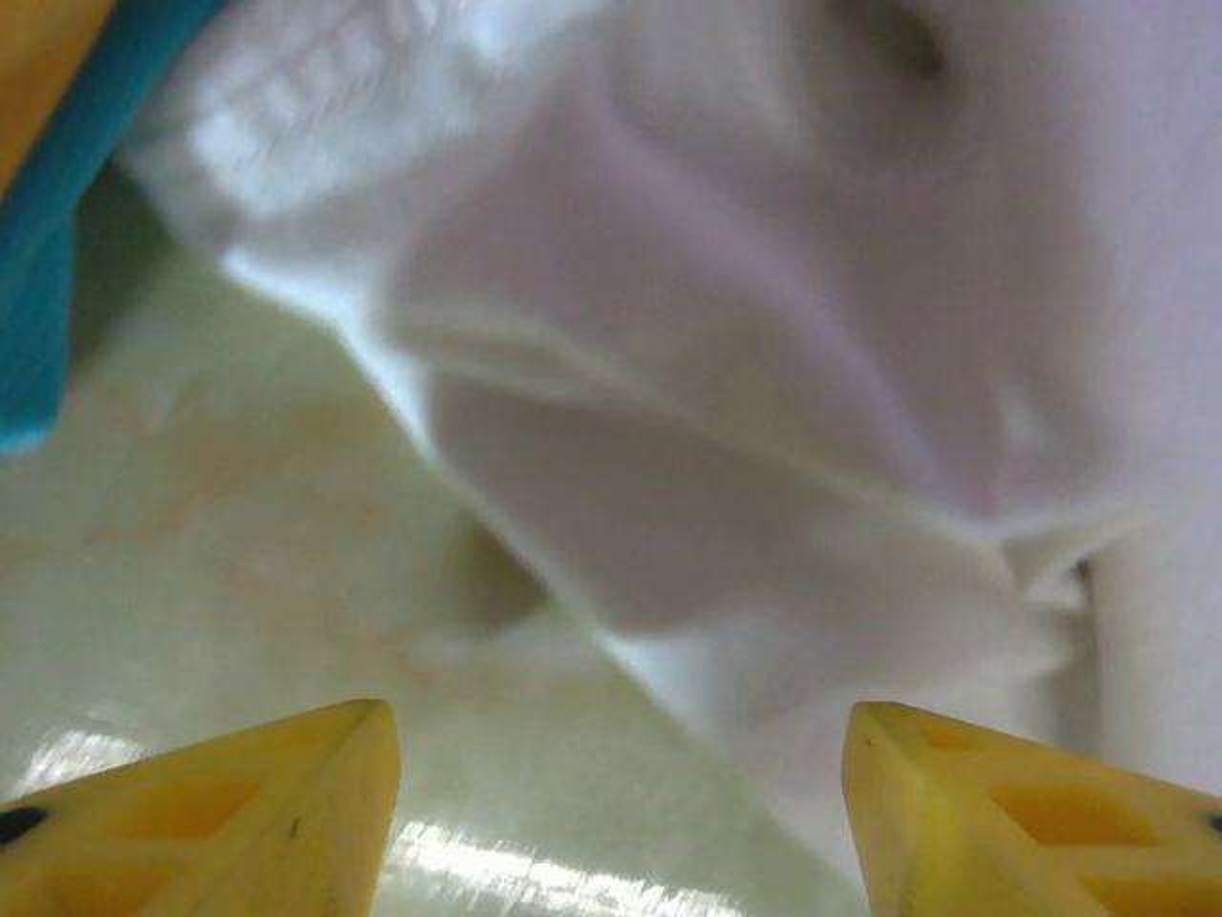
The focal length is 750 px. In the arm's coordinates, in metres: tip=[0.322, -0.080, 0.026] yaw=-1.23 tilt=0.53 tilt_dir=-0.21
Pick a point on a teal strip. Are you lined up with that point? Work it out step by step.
Teal strip: pixel (48, 230)
Where the gripper would land: (595, 662)
Gap right in the picture ≈ -0.054 m
Gap up in the picture ≈ 0.049 m
Picture right, in the arm's axes = (cos(yaw), sin(yaw)) = (cos(-1.23), sin(-1.23)) = (0.334, -0.942)
Picture up, in the arm's axes = (-sin(yaw), cos(yaw)) = (0.942, 0.334)
Move = gap right × picture right + gap up × picture up = -0.054 × (0.334, -0.942) + 0.049 × (0.942, 0.334) = (0.028, 0.067) m
New position = tip + move = (0.322, -0.080) + (0.028, 0.067) = (0.350, -0.013) m
Distance to move = √(0.028² + 0.067²) = 0.073 m
Lined up (within 0.02 m)? 0.073 ≥ 0.02, so no
